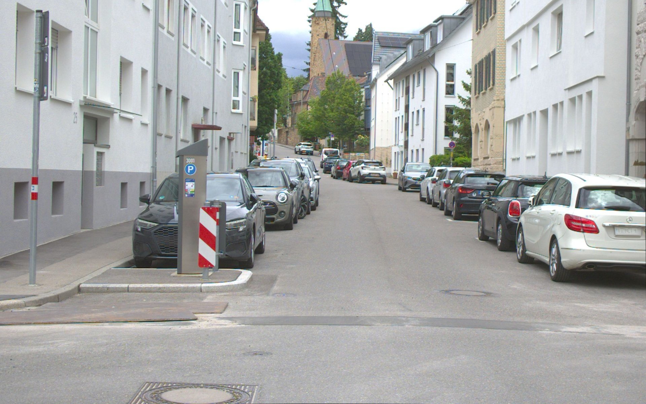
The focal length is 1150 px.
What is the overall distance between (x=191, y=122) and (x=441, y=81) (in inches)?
1713

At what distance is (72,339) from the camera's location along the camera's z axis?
989cm

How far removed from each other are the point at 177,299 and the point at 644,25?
19.3m

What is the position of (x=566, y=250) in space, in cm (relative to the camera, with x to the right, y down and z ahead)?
(352, 76, 1652)

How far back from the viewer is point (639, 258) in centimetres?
1578

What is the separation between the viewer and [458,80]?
3017 inches

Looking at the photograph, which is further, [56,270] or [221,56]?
[221,56]

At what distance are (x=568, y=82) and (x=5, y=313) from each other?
26.4 meters

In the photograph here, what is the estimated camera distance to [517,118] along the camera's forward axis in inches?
1803

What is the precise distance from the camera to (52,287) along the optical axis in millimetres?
13730

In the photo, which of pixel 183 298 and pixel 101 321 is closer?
pixel 101 321

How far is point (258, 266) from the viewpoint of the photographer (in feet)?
56.3

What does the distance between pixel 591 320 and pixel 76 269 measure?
709 centimetres

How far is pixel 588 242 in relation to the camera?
15892 millimetres

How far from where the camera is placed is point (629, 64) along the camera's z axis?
2926 centimetres

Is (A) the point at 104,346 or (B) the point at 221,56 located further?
(B) the point at 221,56

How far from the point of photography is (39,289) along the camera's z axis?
13.4 m

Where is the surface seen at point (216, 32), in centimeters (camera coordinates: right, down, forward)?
(-363, -571, 3999)

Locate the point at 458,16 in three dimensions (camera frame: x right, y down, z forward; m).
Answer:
(9.30, -12.16, 77.72)

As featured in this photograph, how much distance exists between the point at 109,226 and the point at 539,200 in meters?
9.21

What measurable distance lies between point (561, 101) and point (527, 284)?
21.4 m

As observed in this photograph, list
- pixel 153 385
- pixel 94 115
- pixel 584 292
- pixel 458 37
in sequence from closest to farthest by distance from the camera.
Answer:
1. pixel 153 385
2. pixel 584 292
3. pixel 94 115
4. pixel 458 37

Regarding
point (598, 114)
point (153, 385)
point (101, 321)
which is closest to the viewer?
point (153, 385)
